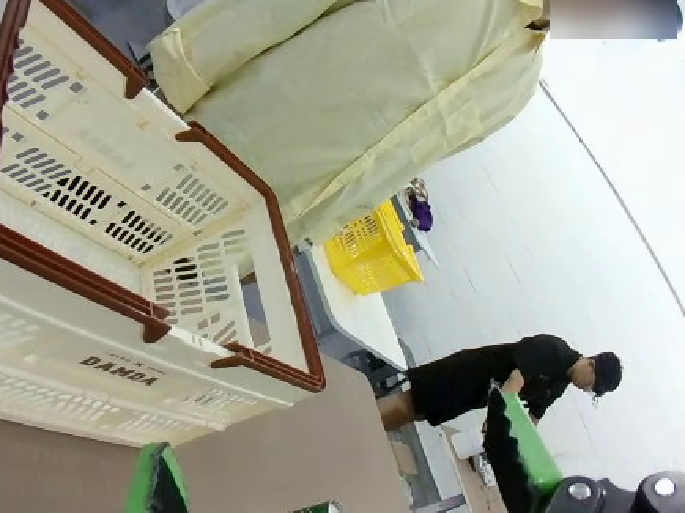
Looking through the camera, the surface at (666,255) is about 394.2 centimetres away.
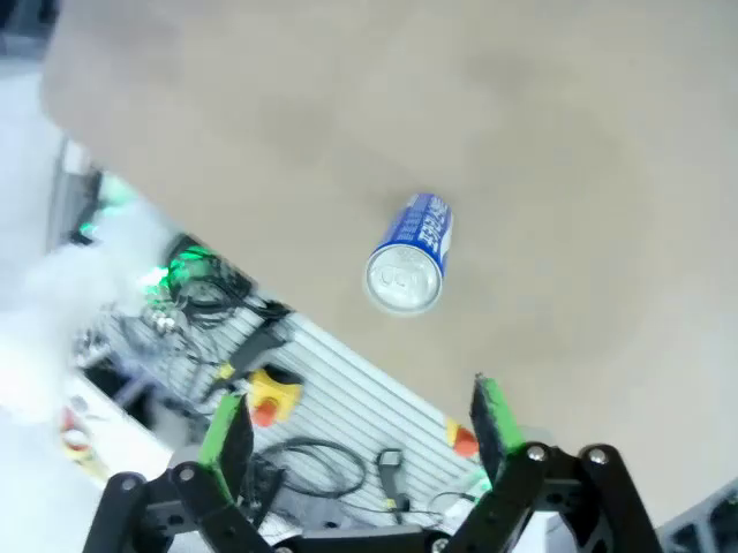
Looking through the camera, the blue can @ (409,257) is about 26.2 centimetres away.
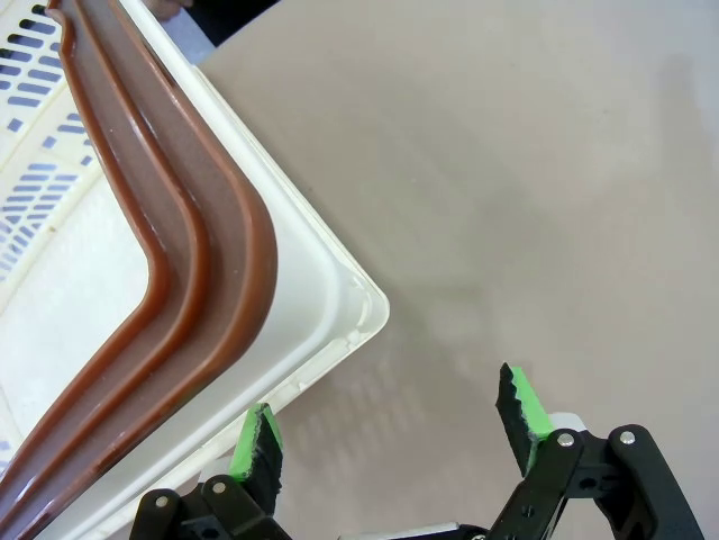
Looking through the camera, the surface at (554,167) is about 24.2 centimetres away.
